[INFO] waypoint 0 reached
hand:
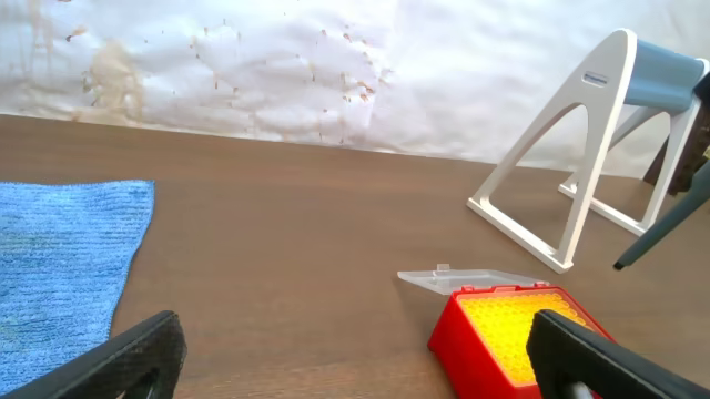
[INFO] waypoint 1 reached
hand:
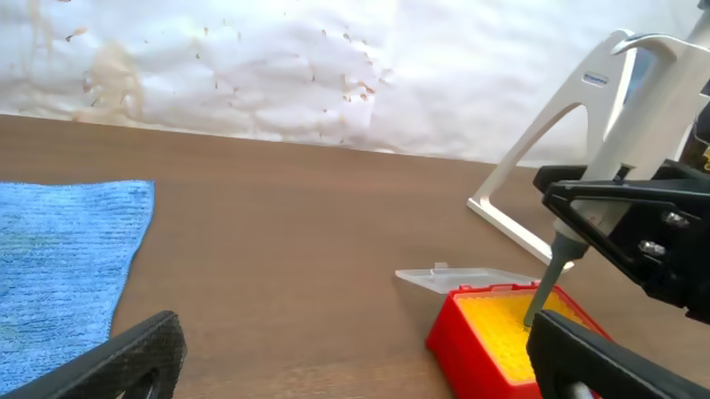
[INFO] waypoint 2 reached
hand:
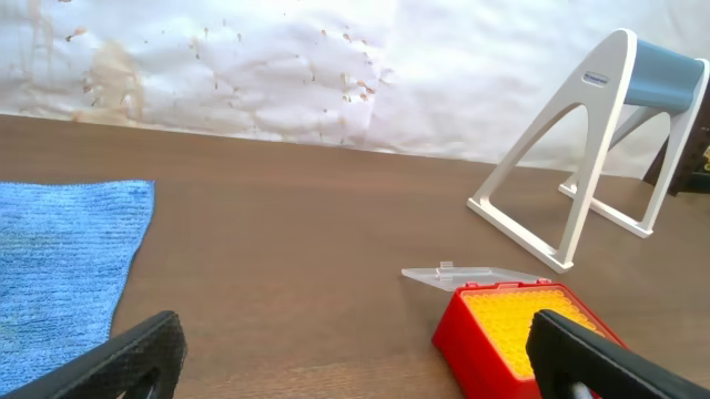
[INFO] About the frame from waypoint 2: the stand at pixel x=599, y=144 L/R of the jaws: Right
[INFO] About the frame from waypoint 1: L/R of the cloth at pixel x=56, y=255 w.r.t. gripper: Left
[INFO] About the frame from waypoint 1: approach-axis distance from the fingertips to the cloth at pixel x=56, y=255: 0.156 meters
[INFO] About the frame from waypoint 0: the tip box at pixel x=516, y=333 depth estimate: 0.271 meters
